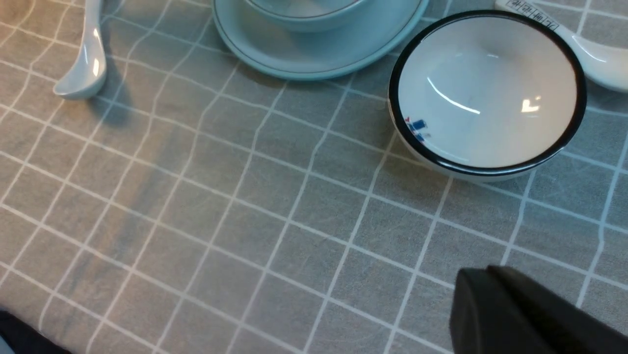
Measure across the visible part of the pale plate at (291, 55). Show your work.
Actual span ≈ 14.6 cm
Opposite edges: (223, 40), (402, 40)
Span in the image = 402 − 223 = 179 px
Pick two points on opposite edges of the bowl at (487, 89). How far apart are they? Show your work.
Actual span ≈ 11.4 cm
Opposite edges: (389, 100), (585, 91)
Span in the image = √((585 − 389)² + (100 − 91)²) = 196 px
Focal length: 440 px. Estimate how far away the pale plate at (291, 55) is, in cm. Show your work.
Distance = focal length × actual span ÷ span in the image = 440 × 14.6 ÷ 179 = 35.9 cm
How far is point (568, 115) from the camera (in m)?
0.262
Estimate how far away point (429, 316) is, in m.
0.289
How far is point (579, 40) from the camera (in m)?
0.321
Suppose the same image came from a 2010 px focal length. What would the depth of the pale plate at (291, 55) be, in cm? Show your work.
Distance = focal length × actual span ÷ span in the image = 2010 × 14.6 ÷ 179 = 163.9 cm
